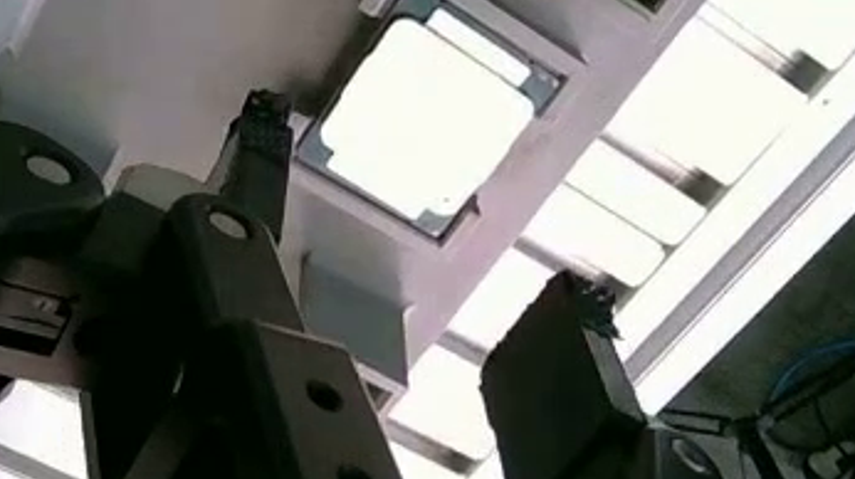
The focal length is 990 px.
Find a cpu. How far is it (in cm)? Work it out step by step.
Pixel: (433, 117)
Endpoints: (371, 196), (470, 57)
Apparent span = √((470 − 371)² + (196 − 57)²) = 171 px
True span ≈ 4.3 cm
Distance = focal length × true span / apparent span = 990 × 4.3 / 171 = 24.9 cm
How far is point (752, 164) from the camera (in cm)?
27.4
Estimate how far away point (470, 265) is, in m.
0.283
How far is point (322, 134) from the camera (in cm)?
24.9
